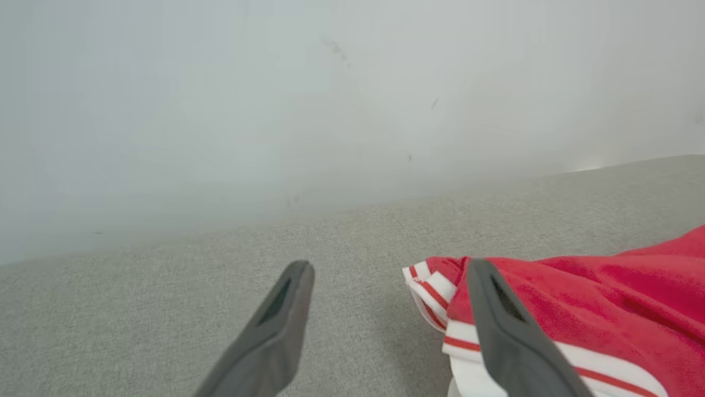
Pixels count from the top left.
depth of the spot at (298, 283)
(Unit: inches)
3.7 in
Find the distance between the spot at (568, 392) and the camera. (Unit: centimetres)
6.0 cm
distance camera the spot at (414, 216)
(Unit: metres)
0.360 m
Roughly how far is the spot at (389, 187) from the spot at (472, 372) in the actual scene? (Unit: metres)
0.514 m
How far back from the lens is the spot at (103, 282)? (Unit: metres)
0.283 m
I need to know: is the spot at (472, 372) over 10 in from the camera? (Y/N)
N
